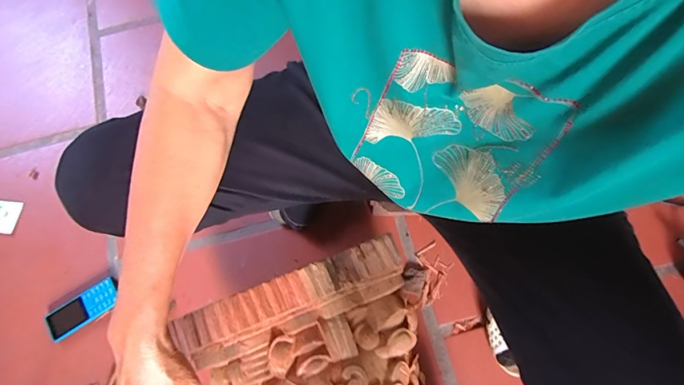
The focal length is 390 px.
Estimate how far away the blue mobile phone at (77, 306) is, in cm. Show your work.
Edge pixels: (48, 331), (117, 289)
Actual size across the view ~ 13.6 cm
Size in pixels = sqrt((117 - 48)**2 + (331 - 289)**2) = 81 px
Distance = focal length * actual size / size in pixels = 390 * 13.6 / 81 = 65.5 cm
